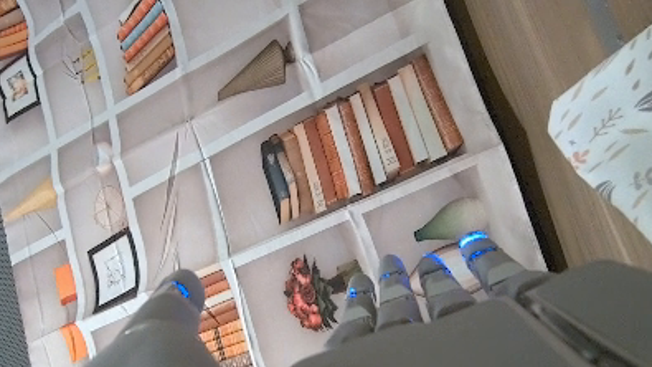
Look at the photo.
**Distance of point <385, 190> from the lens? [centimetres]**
Around 47.9 centimetres.

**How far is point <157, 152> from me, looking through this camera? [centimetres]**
Around 59.5 centimetres.

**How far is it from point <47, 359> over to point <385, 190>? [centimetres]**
Around 63.6 centimetres.

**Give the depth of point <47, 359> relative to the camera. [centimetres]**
Around 57.8 centimetres.

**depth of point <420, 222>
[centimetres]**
Around 47.7 centimetres.

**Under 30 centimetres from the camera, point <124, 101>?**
No.

